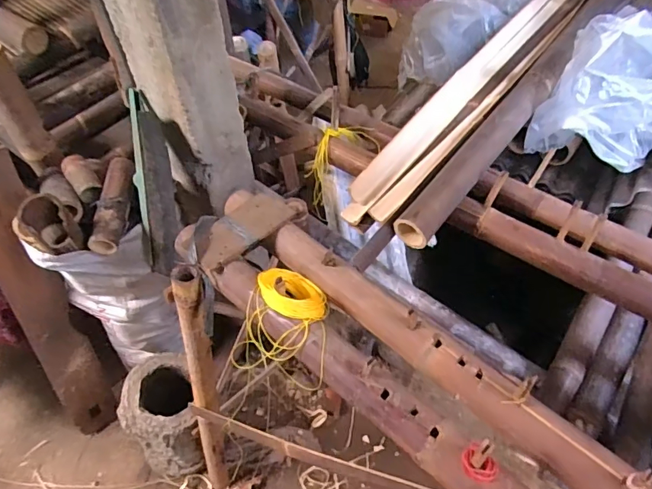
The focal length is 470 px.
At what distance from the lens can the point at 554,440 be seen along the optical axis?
23.53 inches

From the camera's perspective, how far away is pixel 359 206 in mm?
874

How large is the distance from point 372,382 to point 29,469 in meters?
1.330

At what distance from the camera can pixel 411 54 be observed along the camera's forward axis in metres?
1.414

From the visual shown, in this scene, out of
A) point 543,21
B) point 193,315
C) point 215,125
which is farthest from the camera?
point 543,21

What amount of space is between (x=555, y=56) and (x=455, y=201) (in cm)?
46.8

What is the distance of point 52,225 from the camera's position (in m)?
0.987

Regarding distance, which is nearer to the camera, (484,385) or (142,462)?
(484,385)

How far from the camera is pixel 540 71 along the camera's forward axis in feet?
3.351

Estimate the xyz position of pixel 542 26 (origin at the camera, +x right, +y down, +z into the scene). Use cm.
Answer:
(54.8, -55.1, 121.0)

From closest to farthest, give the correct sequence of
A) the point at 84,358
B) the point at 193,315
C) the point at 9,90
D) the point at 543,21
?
the point at 193,315
the point at 9,90
the point at 543,21
the point at 84,358

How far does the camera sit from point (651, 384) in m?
1.067

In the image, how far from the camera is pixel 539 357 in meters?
1.948

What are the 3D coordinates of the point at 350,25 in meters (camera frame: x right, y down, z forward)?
(0.084, -0.741, 1.613)

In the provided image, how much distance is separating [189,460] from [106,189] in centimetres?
80.0

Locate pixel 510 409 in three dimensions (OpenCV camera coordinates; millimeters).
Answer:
(244, 218, 623)

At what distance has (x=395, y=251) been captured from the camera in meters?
1.568

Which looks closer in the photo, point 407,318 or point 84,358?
point 407,318

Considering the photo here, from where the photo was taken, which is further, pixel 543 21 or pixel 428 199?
pixel 543 21

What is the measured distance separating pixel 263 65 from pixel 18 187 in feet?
2.180

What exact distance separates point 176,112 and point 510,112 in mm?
663

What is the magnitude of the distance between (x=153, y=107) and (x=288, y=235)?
41.4 centimetres

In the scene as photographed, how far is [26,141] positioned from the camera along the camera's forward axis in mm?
1221
